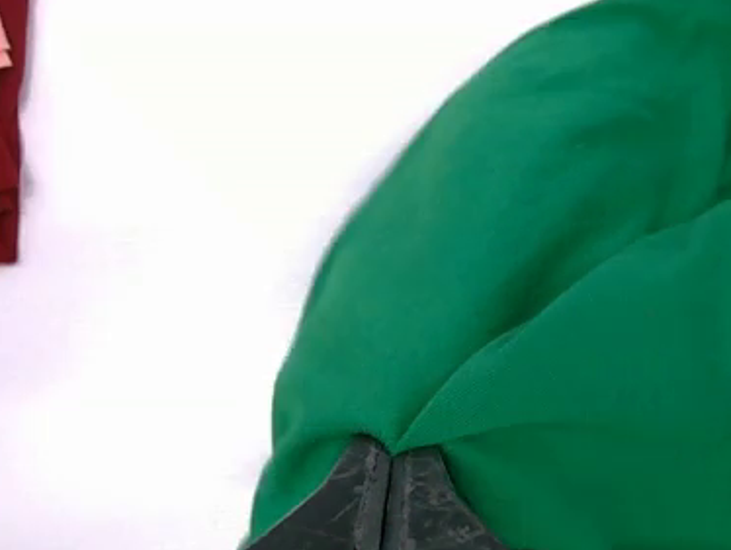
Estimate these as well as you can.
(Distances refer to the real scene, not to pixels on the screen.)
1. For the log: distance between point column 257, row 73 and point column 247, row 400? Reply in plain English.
A string stretched from point column 257, row 73 to point column 247, row 400 would measure 19.1 cm.
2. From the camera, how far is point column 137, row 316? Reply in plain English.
The camera sees point column 137, row 316 at a depth of 44.9 cm.
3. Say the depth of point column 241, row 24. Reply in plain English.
The camera's distance to point column 241, row 24 comes out to 47.7 cm.
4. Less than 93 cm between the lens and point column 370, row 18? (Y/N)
Y
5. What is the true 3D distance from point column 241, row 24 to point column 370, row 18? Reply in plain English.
Straight-line distance, point column 241, row 24 to point column 370, row 18: 7.6 cm.
